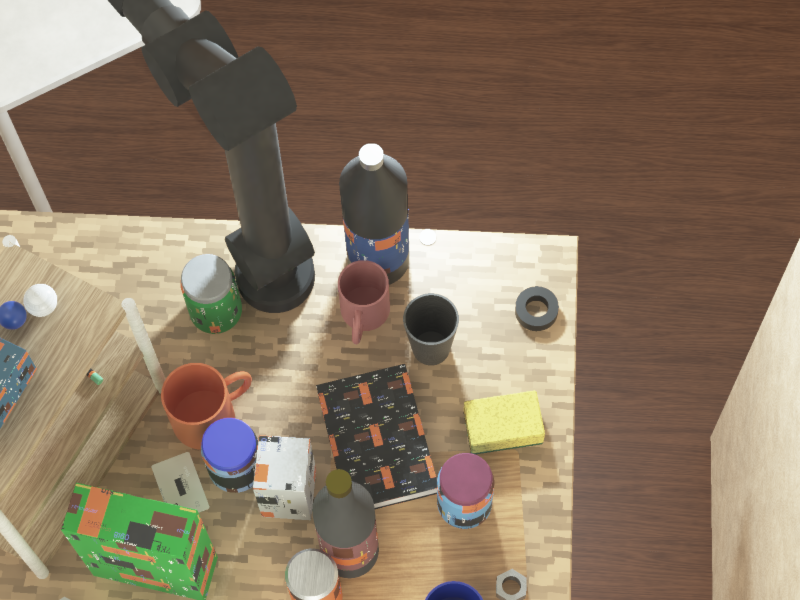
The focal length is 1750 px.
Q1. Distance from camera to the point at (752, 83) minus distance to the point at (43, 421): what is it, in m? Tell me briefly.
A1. Around 1.49 metres deeper.

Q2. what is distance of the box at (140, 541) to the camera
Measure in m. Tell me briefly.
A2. The camera is 2.09 metres from the box at (140, 541).

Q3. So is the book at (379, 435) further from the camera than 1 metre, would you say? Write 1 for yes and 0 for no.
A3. 1

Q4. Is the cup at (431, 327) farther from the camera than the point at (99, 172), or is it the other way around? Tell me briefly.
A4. It would be the point at (99, 172).

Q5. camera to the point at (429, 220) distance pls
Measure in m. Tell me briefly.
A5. The point at (429, 220) sits about 3.45 metres away.

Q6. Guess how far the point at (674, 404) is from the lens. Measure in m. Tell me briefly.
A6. Roughly 3.29 metres.

